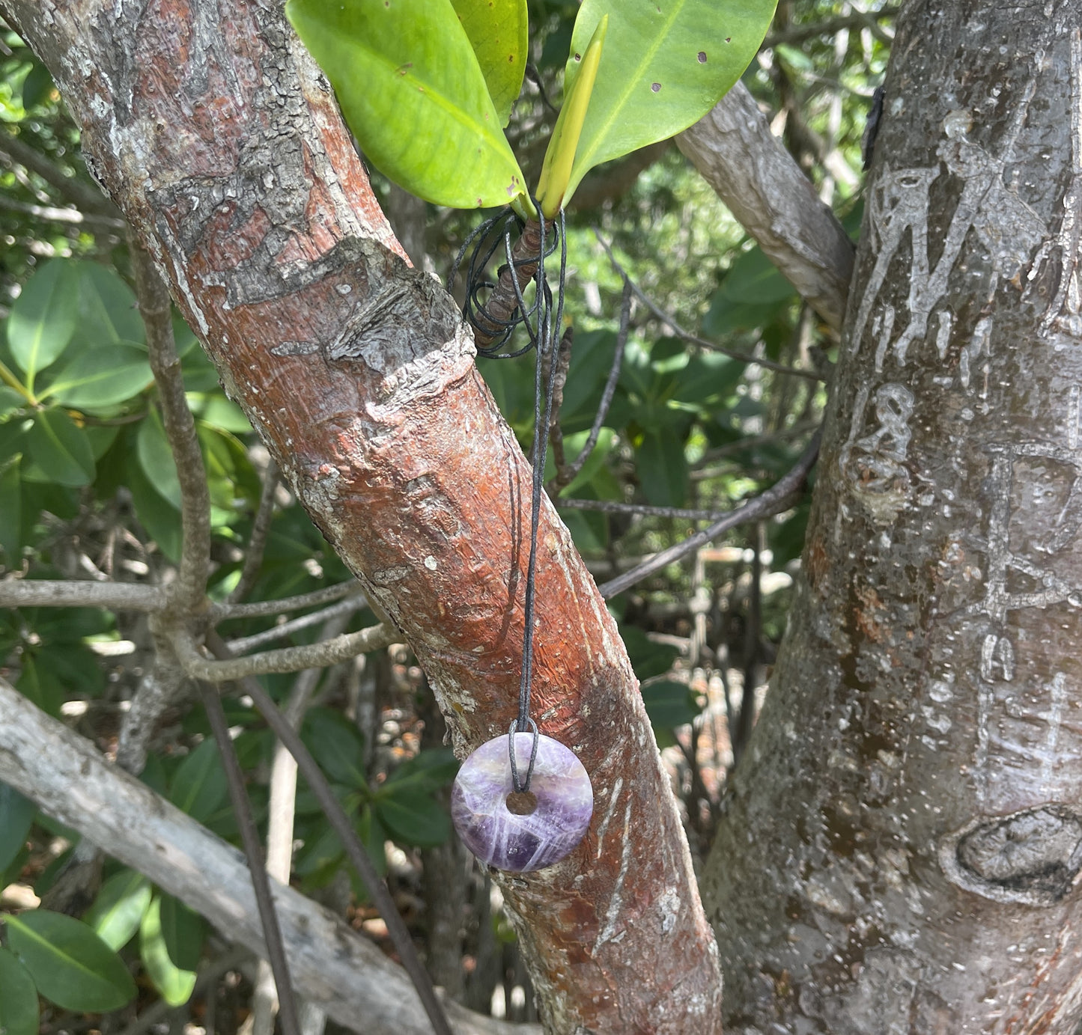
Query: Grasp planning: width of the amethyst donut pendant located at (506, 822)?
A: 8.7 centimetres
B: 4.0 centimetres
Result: B
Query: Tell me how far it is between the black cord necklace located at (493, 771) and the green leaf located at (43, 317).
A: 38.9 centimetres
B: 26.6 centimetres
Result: A
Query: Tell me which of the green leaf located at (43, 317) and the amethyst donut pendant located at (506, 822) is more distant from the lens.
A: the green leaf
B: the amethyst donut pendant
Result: A
